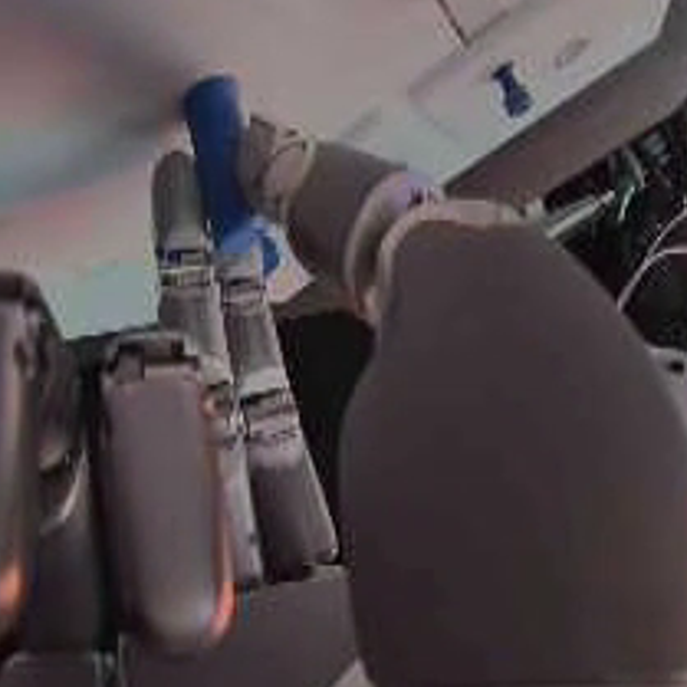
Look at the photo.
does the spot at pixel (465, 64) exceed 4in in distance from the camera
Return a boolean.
True
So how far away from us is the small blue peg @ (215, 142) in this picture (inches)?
Its depth is about 4.5in.
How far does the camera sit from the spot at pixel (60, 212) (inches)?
5.4in, roughly.
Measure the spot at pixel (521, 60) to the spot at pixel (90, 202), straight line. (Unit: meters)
That's roughly 0.196m.
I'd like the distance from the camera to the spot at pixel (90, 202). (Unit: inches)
Roughly 5.6in.
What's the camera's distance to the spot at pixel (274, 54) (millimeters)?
About 127mm.
